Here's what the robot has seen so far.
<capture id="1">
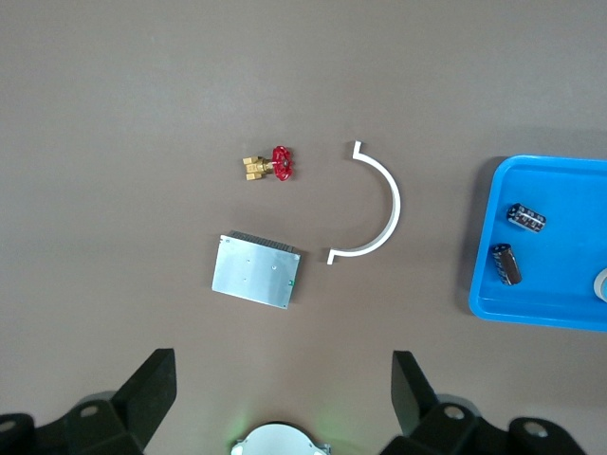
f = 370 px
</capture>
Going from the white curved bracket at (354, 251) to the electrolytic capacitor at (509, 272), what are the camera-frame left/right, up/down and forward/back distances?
right: 237 mm; down: 32 mm; back: 18 mm
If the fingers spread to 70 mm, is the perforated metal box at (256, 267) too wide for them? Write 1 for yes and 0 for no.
1
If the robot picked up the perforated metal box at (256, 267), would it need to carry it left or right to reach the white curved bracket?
right
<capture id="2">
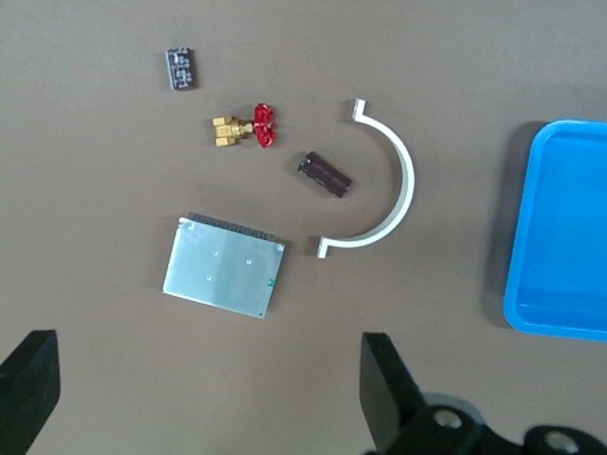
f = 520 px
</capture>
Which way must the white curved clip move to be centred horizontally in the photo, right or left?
left
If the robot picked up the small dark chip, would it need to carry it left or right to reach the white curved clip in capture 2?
right
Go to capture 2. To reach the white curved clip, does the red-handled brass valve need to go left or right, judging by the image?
right
